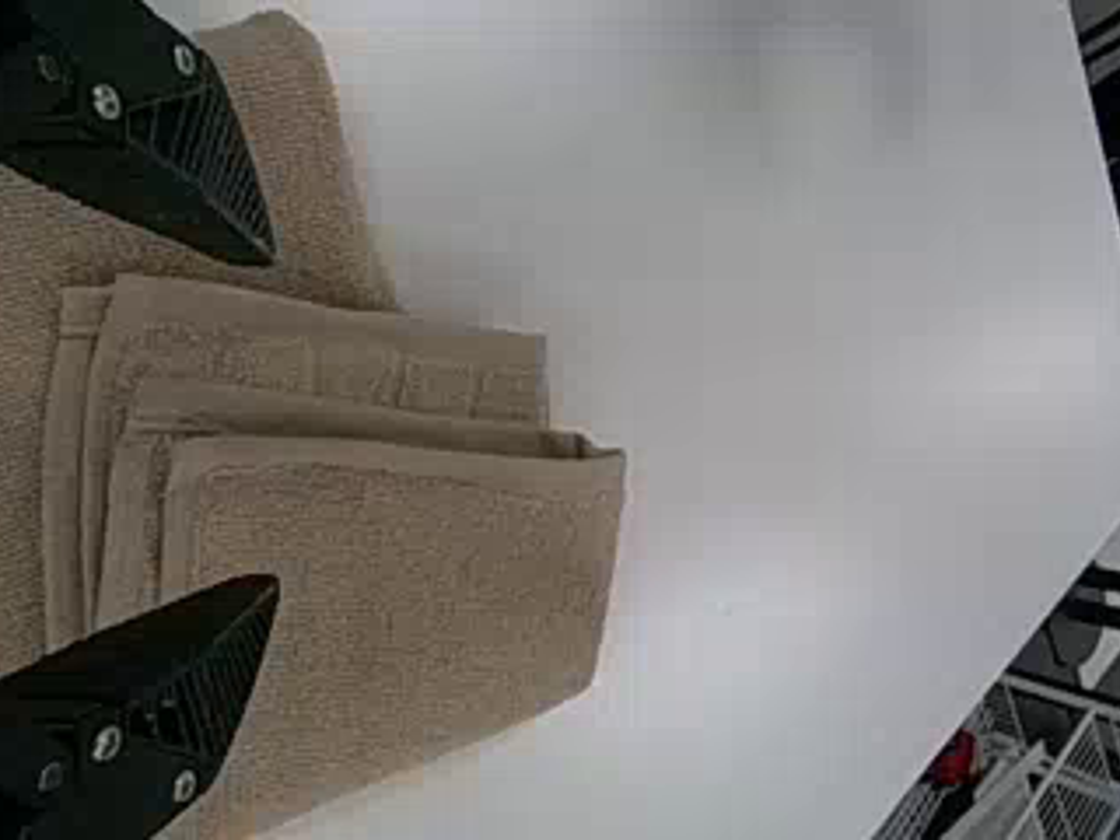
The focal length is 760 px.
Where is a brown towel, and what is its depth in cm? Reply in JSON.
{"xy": [439, 551], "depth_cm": 27.0}
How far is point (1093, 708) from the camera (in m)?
1.47
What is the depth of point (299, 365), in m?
0.26
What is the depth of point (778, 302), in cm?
39.4
